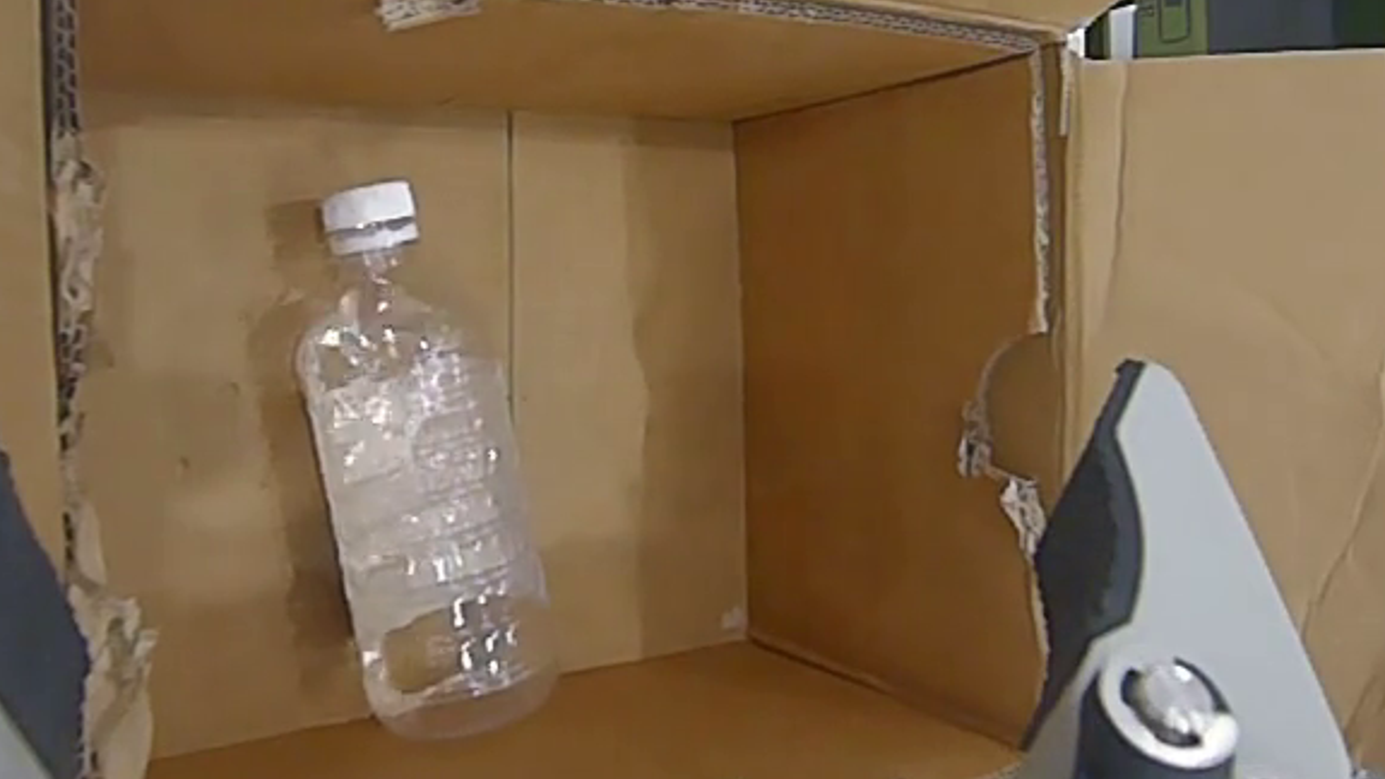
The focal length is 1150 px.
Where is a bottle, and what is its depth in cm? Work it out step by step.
Position in the image: (409, 407)
Edges: (325, 479), (513, 438)
Size in pixels = sqrt((513 - 325)^2 + (479 - 438)^2) = 192 px
Actual size ≈ 6.3 cm
Depth = focal length * actual size / size in pixels = 1150 * 6.3 / 192 = 37.7 cm
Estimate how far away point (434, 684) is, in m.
0.377
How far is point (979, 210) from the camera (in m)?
0.385
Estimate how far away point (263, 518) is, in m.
0.400
